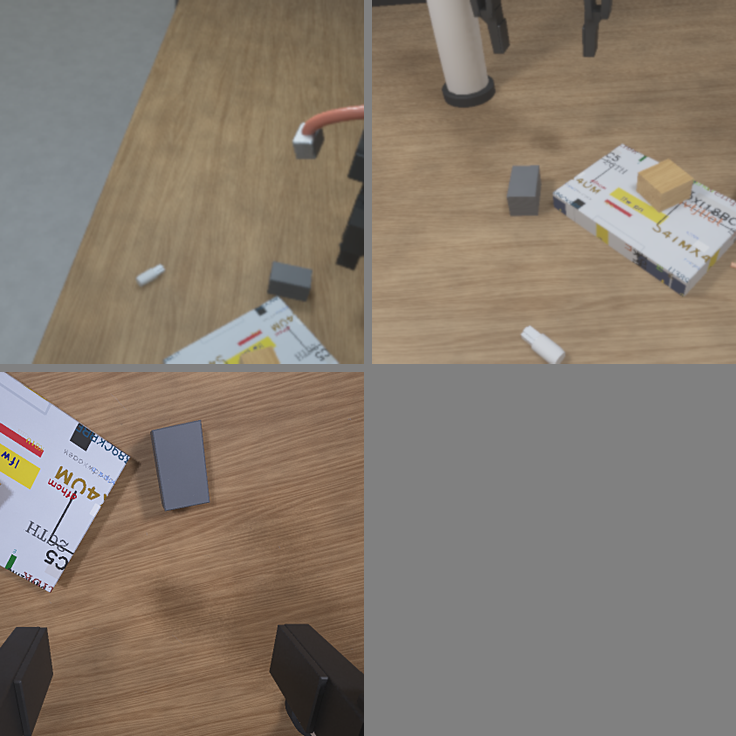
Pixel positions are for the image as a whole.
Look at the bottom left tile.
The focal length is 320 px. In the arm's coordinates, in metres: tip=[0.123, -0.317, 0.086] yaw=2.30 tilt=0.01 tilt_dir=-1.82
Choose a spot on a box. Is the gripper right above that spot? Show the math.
Box: pixel (9, 445)
Going straight down, the gripper lands at: (147, 538)
Error right in the image ~ -0.101 m
Error up in the image ~ 0.076 m
Image right, in the arm's axes = (cos(yaw), sin(yaw)) = (cos(2.30), sin(2.30)) = (-0.666, 0.746)
Image up, in the arm's axes = (-sin(yaw), cos(yaw)) = (-0.746, -0.666)
Move = error right * image right + error up * image up = -0.101 * (-0.666, 0.746) + 0.076 * (-0.746, -0.666) = (0.011, -0.126) m
Goal = tip + move = (0.123, -0.317) + (0.011, -0.126) = (0.134, -0.443) m
Length of the move = sqrt(0.011**2 + (-0.126)**2) = 0.126 m
Lined up (within 0.02 m)? 0.126 >= 0.02, so no
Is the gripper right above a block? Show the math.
Block: pixel (181, 465)
Going straight down, the gripper lands at: (147, 538)
Error right in the image ~ 0.022 m
Error up in the image ~ 0.062 m
Image right, in the arm's axes = (cos(yaw), sin(yaw)) = (cos(2.30), sin(2.30)) = (-0.666, 0.746)
Image up, in the arm's axes = (-sin(yaw), cos(yaw)) = (-0.746, -0.666)
Move = error right * image right + error up * image up = 0.022 * (-0.666, 0.746) + 0.062 * (-0.746, -0.666) = (-0.061, -0.025) m
Goal = tip + move = (0.123, -0.317) + (-0.061, -0.025) = (0.062, -0.342) m
Length of the move = sqrt((-0.061)**2 + (-0.025)**2) = 0.066 m
Lined up (within 0.02 m)? 0.066 >= 0.02, so no
